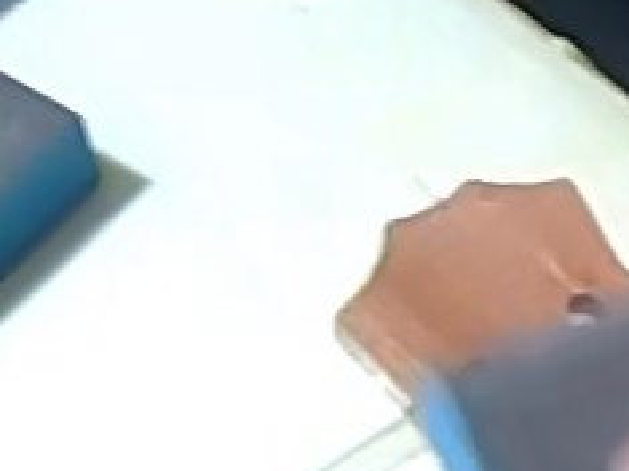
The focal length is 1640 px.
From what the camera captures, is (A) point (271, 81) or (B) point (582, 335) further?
(A) point (271, 81)

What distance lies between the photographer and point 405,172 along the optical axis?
464 mm

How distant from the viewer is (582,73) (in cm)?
47.7

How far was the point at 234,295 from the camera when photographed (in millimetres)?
444

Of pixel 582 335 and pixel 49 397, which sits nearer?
pixel 582 335

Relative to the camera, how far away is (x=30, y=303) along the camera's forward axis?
17.37 inches

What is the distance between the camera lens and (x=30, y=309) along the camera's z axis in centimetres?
44.1

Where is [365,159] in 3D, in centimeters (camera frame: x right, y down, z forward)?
(1.5, -2.2, 46.8)

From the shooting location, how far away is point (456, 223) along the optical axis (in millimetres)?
377

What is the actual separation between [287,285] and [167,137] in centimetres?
6.1

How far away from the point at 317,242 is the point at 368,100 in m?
0.048

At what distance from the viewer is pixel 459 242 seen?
375 mm

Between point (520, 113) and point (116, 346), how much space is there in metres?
0.131

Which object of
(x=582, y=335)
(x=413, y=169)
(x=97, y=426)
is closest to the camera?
(x=582, y=335)

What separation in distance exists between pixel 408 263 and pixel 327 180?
96mm

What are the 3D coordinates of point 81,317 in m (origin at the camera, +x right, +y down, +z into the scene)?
(-0.060, 0.021, 0.440)

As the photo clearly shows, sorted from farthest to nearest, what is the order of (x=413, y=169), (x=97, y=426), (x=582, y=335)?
(x=413, y=169)
(x=97, y=426)
(x=582, y=335)

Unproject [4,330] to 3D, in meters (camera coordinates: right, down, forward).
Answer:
(-0.078, 0.024, 0.437)

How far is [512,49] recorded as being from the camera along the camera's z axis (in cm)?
48.3

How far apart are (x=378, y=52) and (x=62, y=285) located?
0.115 meters

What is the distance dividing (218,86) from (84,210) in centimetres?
5.6

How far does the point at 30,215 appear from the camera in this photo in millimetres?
438
